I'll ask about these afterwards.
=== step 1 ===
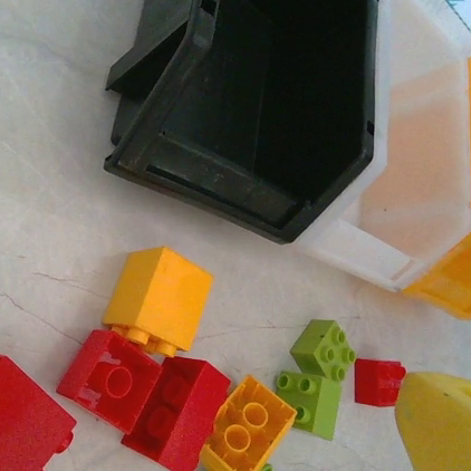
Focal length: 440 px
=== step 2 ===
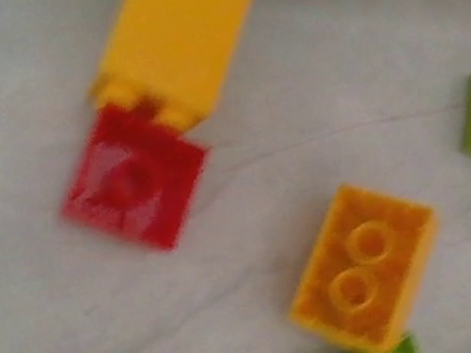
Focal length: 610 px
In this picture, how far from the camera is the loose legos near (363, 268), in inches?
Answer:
about 7.6 in
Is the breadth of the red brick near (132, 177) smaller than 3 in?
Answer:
yes
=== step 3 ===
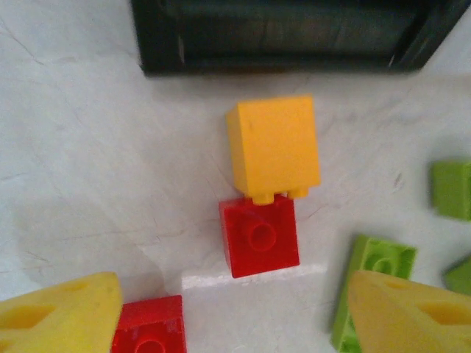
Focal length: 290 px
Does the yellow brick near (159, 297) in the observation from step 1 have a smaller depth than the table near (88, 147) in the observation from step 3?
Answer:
no
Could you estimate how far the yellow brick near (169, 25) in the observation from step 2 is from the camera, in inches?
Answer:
about 6.3 in
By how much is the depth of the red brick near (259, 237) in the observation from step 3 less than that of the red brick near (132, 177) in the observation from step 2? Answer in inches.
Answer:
1.3 in
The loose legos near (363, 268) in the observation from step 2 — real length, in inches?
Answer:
about 1.9 in
